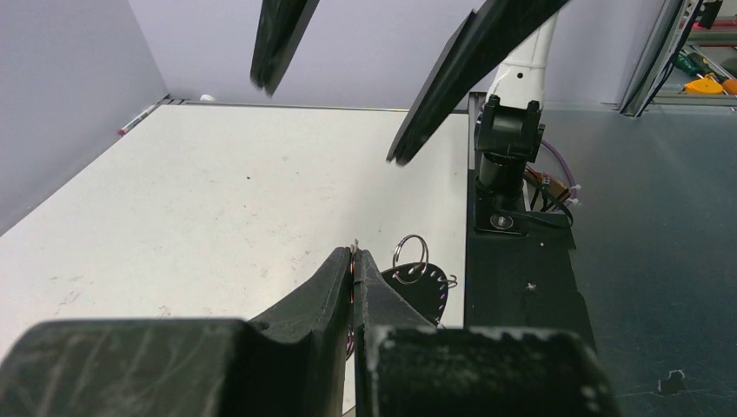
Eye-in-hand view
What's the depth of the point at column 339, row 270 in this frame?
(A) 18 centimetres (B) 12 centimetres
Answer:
B
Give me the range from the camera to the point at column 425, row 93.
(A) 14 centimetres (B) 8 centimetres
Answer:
A
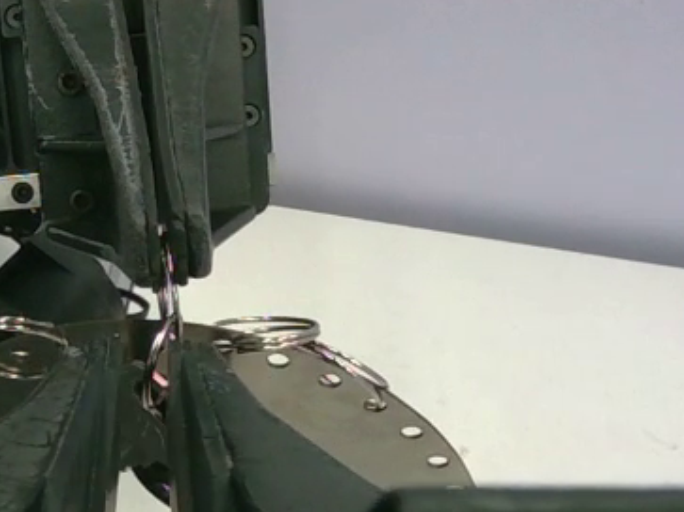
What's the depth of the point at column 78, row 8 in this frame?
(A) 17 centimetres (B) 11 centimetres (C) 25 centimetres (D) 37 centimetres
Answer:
A
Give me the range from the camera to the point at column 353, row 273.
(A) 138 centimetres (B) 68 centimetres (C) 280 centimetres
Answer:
B
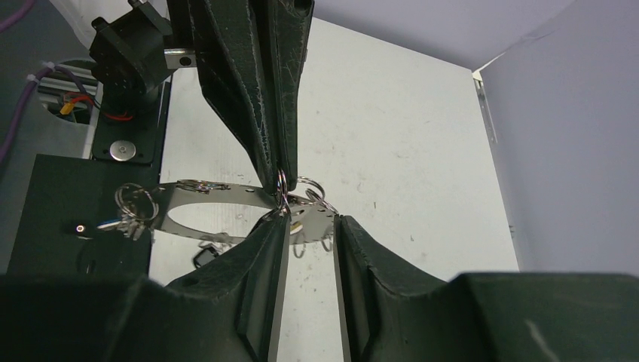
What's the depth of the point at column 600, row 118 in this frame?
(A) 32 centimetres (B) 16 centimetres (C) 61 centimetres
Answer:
C
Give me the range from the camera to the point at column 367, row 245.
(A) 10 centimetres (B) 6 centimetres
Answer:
A
